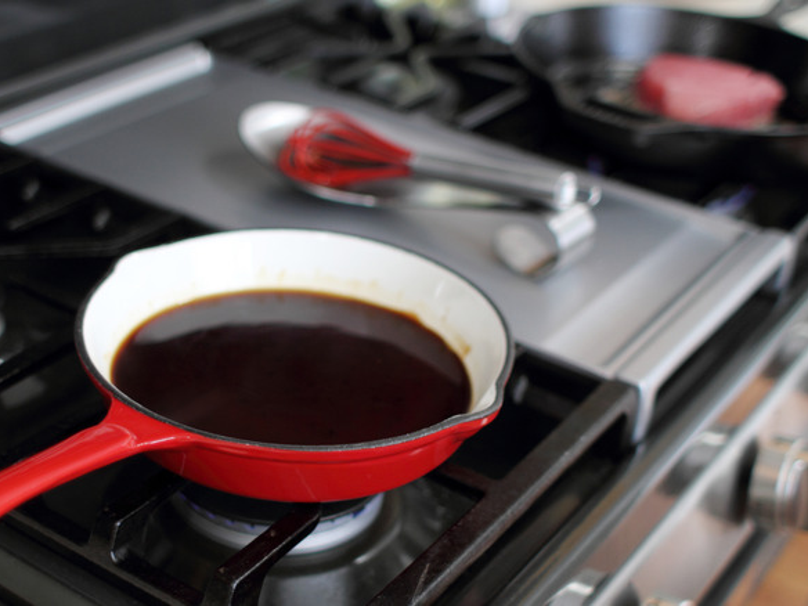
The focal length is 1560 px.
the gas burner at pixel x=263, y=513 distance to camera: 0.732 m
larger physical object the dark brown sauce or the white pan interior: The white pan interior
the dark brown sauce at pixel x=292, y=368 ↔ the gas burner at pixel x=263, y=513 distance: 0.074 m
